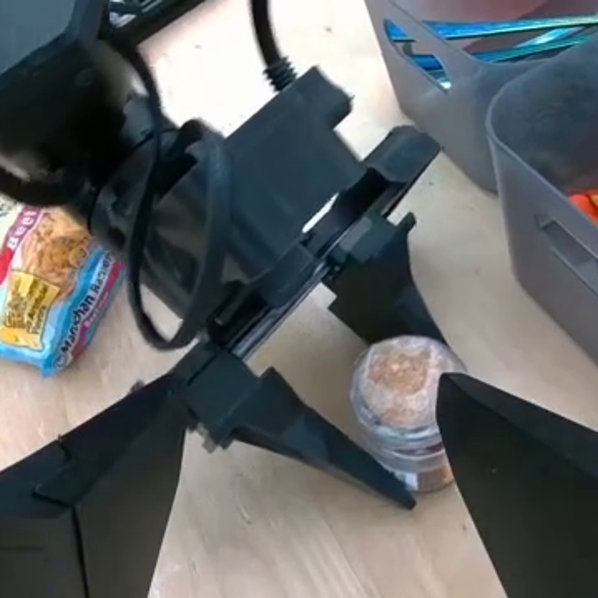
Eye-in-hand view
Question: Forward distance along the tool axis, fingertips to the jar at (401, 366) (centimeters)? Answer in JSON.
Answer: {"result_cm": 5.6}

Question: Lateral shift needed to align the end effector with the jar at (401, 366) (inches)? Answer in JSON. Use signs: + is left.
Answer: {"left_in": -1.4}

